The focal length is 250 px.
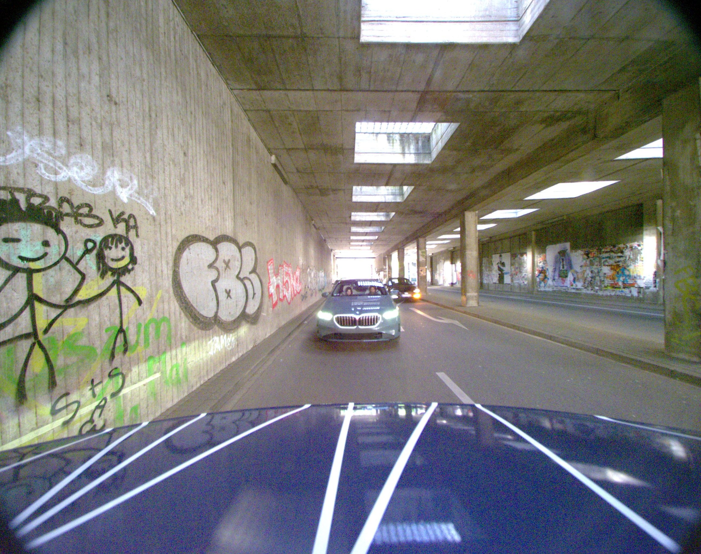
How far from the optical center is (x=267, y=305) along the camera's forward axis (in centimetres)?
636

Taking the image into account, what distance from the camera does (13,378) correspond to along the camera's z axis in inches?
60.7

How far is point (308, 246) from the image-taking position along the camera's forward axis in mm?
12905

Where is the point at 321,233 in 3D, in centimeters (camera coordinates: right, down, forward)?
(-233, -350, 1879)

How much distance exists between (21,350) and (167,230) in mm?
1673

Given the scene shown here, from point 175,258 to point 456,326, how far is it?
7.43 metres

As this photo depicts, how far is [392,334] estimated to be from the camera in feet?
16.6

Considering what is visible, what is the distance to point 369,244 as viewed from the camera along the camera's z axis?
85.7 feet

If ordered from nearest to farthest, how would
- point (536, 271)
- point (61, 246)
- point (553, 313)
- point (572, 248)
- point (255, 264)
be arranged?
point (61, 246)
point (255, 264)
point (553, 313)
point (572, 248)
point (536, 271)

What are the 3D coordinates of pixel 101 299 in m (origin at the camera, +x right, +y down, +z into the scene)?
(-2.15, 0.16, 2.11)

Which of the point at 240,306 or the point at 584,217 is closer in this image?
the point at 240,306

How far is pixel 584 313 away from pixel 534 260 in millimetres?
8904

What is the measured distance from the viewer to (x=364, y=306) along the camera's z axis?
5.86m

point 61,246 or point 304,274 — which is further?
point 304,274

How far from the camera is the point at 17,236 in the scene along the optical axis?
5.15ft

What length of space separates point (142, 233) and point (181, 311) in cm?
105

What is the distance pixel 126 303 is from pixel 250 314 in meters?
2.93

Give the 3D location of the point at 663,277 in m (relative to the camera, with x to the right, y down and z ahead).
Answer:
(4.87, -0.03, 3.84)

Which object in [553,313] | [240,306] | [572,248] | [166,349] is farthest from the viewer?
[572,248]

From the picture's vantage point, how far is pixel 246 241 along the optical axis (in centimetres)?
514

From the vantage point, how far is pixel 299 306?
34.0ft

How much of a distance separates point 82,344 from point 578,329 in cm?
1006

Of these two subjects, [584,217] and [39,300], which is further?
[584,217]
